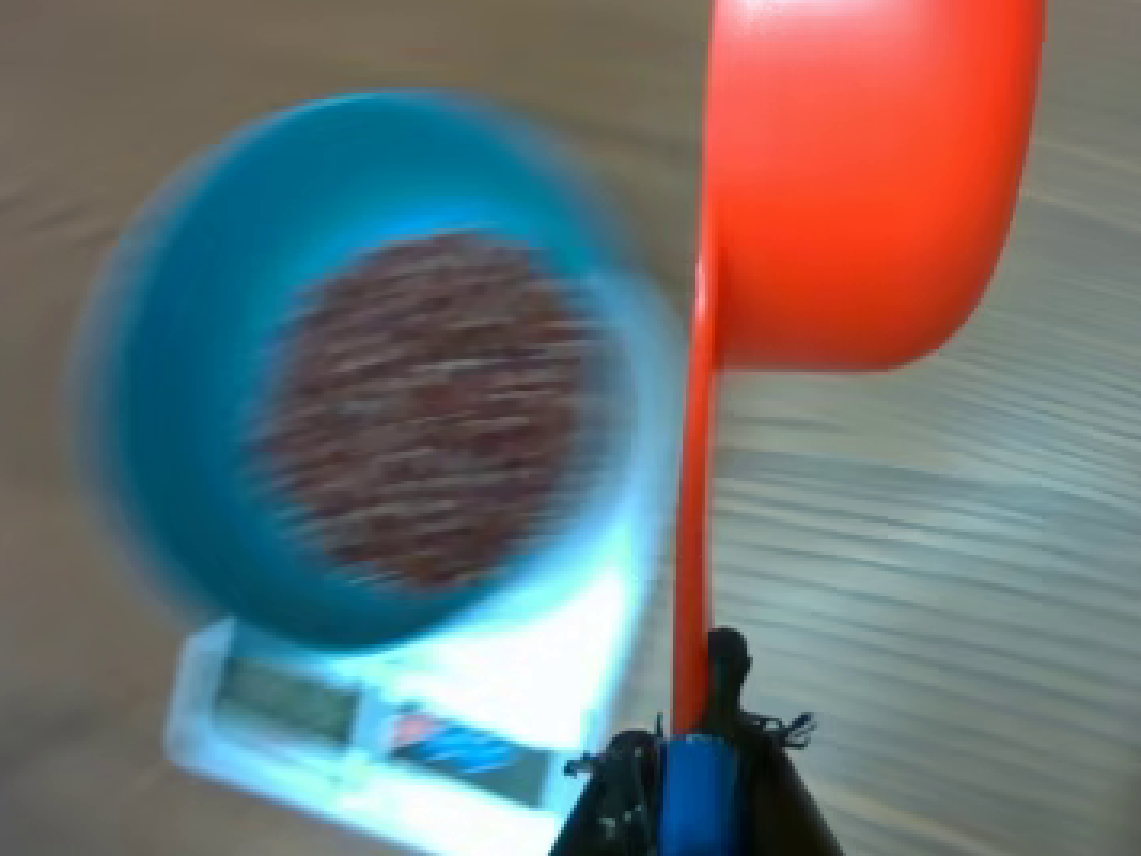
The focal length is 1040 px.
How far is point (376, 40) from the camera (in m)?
0.439
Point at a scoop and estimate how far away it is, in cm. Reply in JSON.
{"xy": [879, 1], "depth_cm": 9.9}
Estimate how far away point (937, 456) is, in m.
0.366
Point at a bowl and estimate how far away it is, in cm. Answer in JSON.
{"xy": [360, 171], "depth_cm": 33.8}
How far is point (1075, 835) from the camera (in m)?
0.335
